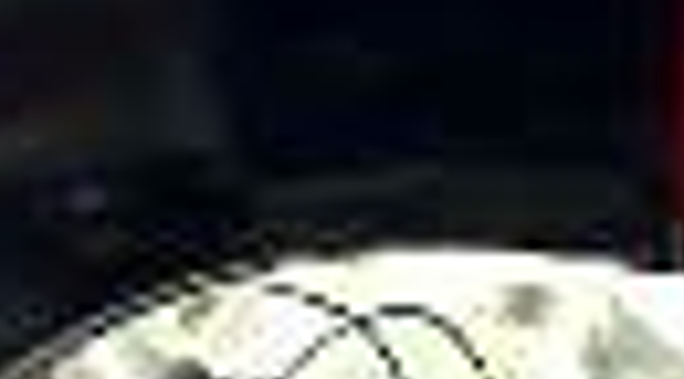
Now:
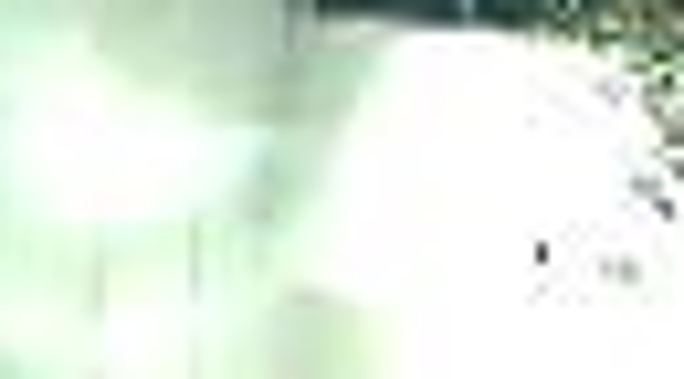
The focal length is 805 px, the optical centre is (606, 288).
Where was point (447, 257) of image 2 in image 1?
hidden
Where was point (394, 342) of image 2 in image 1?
hidden
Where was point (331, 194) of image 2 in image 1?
hidden
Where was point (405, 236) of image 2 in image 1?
hidden
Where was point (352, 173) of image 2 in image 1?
out of view
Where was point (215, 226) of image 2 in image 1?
hidden
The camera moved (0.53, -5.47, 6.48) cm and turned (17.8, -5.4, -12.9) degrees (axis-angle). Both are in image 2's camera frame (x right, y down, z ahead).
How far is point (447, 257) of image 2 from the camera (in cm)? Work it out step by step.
Same point in image 1: hidden, so can't triangulate
Depth ≈ 375.4 cm
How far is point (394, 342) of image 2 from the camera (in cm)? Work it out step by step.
Same point in image 1: hidden, so can't triangulate
Depth ≈ 386.8 cm
